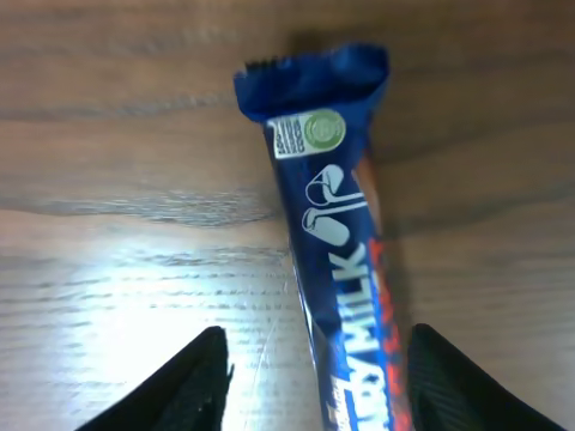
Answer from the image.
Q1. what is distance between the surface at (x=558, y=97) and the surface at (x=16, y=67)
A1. 16.2cm

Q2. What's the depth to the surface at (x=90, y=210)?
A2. 12.7cm

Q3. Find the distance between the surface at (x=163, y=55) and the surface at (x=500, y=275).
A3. 12.7cm

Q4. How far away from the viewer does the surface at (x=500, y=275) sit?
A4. 12.6cm

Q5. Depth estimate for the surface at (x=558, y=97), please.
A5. 11.2cm

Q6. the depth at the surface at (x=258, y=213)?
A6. 12.5cm

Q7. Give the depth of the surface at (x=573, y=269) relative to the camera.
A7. 12.4cm

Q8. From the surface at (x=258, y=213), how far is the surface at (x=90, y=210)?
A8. 5.3cm

